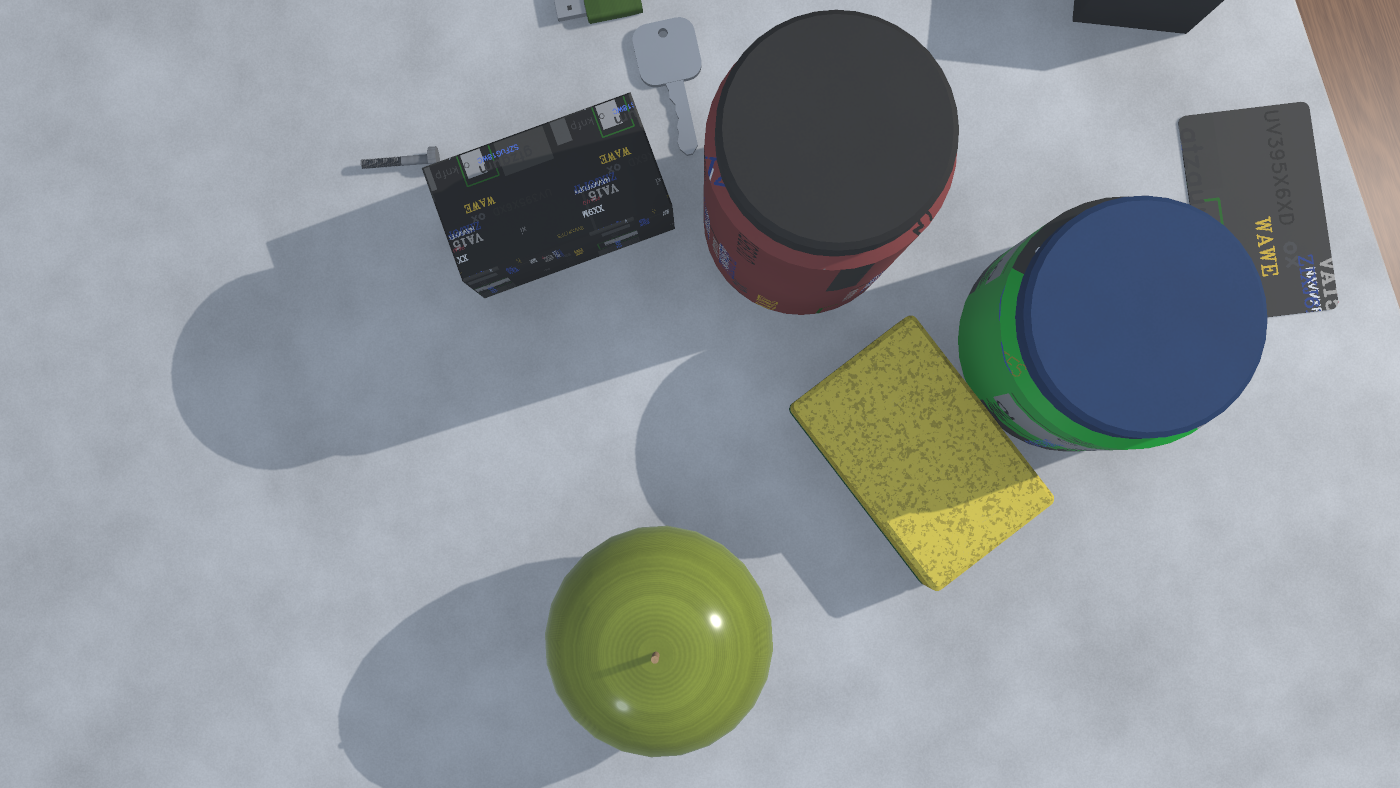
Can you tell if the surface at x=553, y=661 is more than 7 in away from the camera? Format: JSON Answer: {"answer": true}
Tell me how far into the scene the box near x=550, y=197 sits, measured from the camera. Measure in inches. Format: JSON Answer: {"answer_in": 18.6}
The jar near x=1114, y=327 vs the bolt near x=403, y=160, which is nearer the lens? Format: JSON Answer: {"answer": "jar"}
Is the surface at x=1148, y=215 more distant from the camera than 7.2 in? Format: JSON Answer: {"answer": true}
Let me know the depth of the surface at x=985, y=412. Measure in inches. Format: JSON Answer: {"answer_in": 19.3}
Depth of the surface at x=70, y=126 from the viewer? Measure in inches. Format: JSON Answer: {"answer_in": 20.7}
